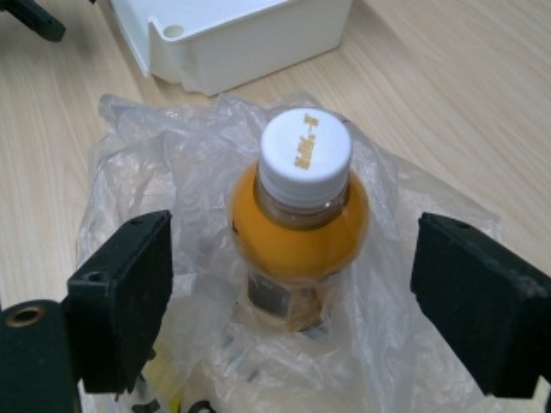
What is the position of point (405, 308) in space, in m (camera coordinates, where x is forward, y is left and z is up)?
(0.197, -0.067, -0.053)

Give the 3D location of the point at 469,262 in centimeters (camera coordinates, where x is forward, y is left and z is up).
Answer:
(8.0, -4.0, -1.2)

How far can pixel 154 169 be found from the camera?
0.625 ft

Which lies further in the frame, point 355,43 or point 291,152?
point 355,43

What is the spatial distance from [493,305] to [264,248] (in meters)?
0.084

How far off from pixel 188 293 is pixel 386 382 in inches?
4.37

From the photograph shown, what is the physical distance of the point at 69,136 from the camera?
32.6 cm

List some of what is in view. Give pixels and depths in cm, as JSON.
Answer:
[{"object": "bag", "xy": [176, 172], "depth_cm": 20.0}, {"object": "tray", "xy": [236, 38], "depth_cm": 29.8}, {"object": "bottle", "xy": [300, 233], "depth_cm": 13.8}]

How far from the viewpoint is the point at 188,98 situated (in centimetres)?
34.7

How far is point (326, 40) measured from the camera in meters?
0.358

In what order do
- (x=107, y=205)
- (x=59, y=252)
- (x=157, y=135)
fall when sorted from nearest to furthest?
1. (x=107, y=205)
2. (x=157, y=135)
3. (x=59, y=252)

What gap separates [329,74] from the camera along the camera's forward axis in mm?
363

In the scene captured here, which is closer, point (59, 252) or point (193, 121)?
point (193, 121)

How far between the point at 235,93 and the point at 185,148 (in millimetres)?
164

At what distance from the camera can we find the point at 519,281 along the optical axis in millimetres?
68

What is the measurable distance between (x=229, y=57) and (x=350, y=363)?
252mm

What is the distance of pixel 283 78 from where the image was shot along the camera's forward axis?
360 mm

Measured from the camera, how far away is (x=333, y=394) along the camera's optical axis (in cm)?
23.2
